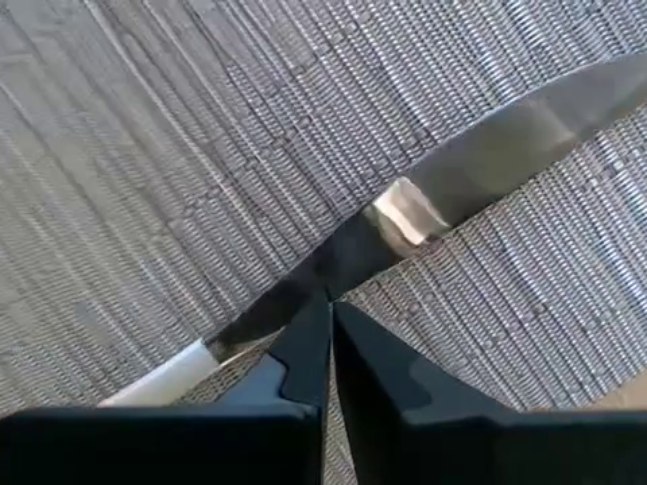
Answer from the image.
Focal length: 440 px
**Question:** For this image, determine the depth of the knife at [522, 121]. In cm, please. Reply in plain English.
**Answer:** The knife at [522, 121] has a depth from the camera of 11.1 cm.

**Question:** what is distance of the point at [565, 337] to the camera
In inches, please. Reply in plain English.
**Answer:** From where the picture was taken, the point at [565, 337] is about 4.9 in away.

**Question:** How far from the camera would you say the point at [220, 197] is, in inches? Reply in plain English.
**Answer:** The estimated depth of the point at [220, 197] from the camera is 4.7 in.

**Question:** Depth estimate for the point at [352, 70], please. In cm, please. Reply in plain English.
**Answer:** The z-distance from the camera to the point at [352, 70] is 11.4 cm.

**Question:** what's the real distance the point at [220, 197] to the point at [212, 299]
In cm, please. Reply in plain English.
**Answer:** The actual distance between the point at [220, 197] and the point at [212, 299] is close to 2.9 cm.

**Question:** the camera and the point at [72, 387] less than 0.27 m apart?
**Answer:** Yes

